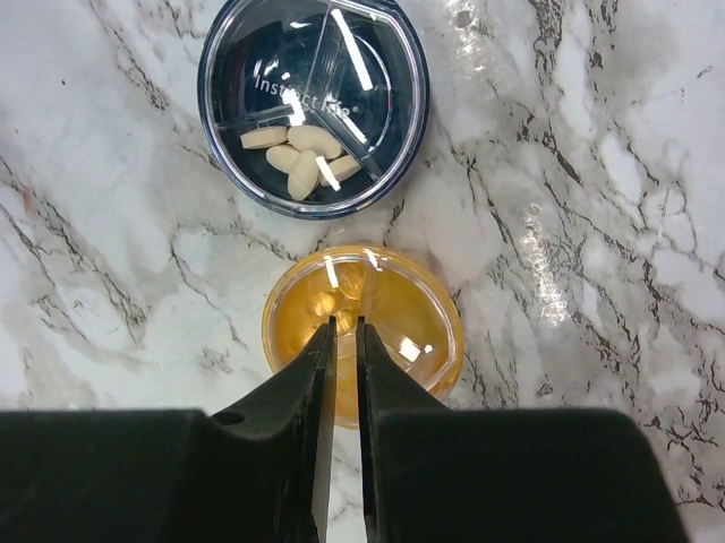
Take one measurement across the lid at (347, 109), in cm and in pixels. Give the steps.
Actual size ≈ 7.3 cm
Edges: (201, 109), (427, 109)
Apparent size = 427 - 201 = 226 px
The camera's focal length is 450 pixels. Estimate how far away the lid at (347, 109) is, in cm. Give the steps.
Distance = focal length × actual size / apparent size = 450 × 7.3 / 226 = 14.5 cm
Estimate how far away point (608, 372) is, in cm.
16.7
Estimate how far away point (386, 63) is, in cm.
13.1
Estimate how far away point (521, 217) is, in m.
0.155
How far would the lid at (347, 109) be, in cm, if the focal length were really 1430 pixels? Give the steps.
Distance = focal length × actual size / apparent size = 1430 × 7.3 / 226 = 46.2 cm
